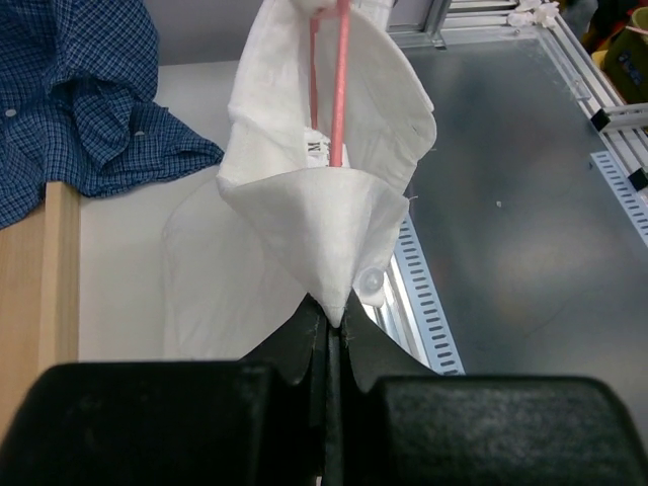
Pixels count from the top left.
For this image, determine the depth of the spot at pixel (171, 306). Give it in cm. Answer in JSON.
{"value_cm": 47.4}
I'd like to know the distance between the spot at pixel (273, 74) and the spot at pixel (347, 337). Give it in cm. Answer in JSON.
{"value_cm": 13.6}
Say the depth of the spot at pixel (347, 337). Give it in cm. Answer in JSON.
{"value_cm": 9.3}
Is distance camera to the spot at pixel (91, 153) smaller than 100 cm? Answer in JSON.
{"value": true}
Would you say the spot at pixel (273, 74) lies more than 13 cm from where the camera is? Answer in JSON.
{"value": true}
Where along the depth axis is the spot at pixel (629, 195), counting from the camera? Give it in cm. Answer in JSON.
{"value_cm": 61.6}
